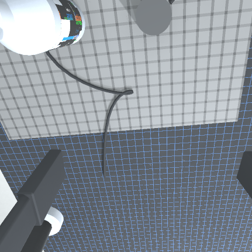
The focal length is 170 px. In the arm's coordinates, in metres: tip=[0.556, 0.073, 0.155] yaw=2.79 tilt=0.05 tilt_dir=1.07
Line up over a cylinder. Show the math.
Cylinder: at (153, 14)
Going straight down, the gripper lands at: (142, 74)
Error right in the picture ≈ 0.011 m
Error up in the picture ≈ 0.083 m
Picture right, in the arm's axes = (cos(yaw), sin(yaw)) = (cos(2.79), sin(2.79)) = (-0.939, 0.344)
Picture up, in the arm's axes = (-sin(yaw), cos(yaw)) = (-0.344, -0.939)
Move = error right × picture right + error up × picture up = 0.011 × (-0.939, 0.344) + 0.083 × (-0.344, -0.939) = (-0.039, -0.074) m
Target = tip + move = (0.556, 0.073) + (-0.039, -0.074) = (0.517, -0.001) m
Distance to move = √((-0.039)² + (-0.074)²) = 0.084 m
Already lined up (within 0.02 m)? 0.084 ≥ 0.02, so no
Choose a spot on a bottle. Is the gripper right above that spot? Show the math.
Bottle: at (26, 17)
Going straight down, the gripper lands at: (142, 74)
Error right in the picture ≈ -0.098 m
Error up in the picture ≈ 0.076 m
Picture right, in the arm's axes = (cos(yaw), sin(yaw)) = (cos(2.79), sin(2.79)) = (-0.939, 0.344)
Picture up, in the arm's axes = (-sin(yaw), cos(yaw)) = (-0.344, -0.939)
Move = error right × picture right + error up × picture up = -0.098 × (-0.939, 0.344) + 0.076 × (-0.344, -0.939) = (0.066, -0.105) m
Target = tip + move = (0.556, 0.073) + (0.066, -0.105) = (0.622, -0.032) m
Distance to move = √(0.066² + (-0.105)²) = 0.124 m
Lined up (within 0.02 m)? 0.124 ≥ 0.02, so no
